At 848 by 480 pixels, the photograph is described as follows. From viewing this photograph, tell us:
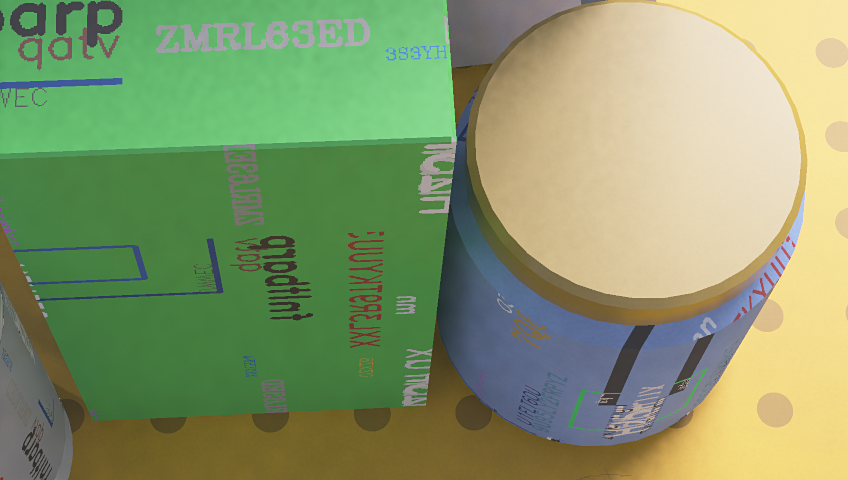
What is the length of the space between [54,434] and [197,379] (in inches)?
1.58

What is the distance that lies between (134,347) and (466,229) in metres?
0.090

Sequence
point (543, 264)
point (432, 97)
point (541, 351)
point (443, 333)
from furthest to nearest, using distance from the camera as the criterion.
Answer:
point (443, 333) > point (541, 351) > point (543, 264) > point (432, 97)

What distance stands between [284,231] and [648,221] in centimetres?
8.8

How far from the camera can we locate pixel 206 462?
1.679ft

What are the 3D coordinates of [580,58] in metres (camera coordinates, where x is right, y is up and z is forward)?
(0.038, 0.044, 0.440)

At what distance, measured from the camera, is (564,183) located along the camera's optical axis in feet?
1.402

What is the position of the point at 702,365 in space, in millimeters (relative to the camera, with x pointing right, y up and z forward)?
(71, -32, 463)

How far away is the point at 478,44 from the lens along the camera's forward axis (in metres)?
0.547

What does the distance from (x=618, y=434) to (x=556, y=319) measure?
8.0 centimetres

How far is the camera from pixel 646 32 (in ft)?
1.455

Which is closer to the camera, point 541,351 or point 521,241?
point 521,241

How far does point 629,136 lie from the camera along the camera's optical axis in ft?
1.419

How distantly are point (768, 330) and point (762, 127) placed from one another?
0.372 ft

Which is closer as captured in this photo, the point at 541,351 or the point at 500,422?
the point at 541,351

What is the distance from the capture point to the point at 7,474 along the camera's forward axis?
0.455 metres

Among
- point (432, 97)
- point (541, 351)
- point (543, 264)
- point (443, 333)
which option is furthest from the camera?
point (443, 333)

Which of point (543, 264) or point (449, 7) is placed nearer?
point (543, 264)

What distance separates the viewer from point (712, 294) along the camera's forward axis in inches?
16.52

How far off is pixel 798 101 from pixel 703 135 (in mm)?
138

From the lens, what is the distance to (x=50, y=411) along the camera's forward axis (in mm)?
473

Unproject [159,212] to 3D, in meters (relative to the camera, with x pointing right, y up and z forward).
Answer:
(-0.055, 0.006, 0.380)

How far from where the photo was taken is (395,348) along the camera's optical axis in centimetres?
47.1
